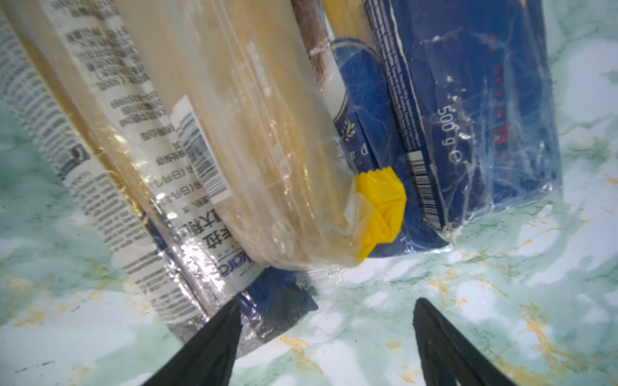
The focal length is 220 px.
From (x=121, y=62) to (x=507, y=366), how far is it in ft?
0.955

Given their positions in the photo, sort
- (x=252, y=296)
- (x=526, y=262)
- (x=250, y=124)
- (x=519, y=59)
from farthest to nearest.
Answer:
(x=526, y=262)
(x=252, y=296)
(x=519, y=59)
(x=250, y=124)

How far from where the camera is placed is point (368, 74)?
0.094 meters

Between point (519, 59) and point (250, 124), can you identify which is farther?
point (519, 59)

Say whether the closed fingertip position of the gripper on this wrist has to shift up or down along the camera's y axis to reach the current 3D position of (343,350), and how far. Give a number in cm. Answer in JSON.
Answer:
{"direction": "down", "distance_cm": 5.7}

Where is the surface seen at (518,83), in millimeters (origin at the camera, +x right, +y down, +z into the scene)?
(78, -40, 88)

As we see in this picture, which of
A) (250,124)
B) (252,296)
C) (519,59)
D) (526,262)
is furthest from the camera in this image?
(526,262)

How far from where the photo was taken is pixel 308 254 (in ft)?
0.234

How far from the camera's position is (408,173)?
10.7cm

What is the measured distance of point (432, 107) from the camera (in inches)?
3.62

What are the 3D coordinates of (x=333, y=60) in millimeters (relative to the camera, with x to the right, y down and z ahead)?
(3, -50, 90)

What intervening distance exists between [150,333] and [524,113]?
0.789 ft

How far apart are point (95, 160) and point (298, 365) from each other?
0.163 m

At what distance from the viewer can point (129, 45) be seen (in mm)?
93

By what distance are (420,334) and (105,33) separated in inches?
6.79

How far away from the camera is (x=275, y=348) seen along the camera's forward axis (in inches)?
5.88

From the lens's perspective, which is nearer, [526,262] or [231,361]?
[231,361]

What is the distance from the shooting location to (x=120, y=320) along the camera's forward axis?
142mm

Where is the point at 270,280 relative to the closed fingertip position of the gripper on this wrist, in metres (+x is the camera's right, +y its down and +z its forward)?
(-0.029, -0.003, 0.022)

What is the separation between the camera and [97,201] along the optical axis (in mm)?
98

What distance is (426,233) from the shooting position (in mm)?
106

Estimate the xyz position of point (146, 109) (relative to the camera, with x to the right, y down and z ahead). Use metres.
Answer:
(-0.078, -0.032, 0.093)

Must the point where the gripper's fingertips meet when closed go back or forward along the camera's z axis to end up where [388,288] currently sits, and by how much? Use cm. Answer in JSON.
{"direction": "forward", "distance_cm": 5.2}

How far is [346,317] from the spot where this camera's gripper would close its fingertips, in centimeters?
6.5

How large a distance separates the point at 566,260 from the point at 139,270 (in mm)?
262

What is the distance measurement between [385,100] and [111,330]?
215mm

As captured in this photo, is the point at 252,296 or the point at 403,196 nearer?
the point at 403,196
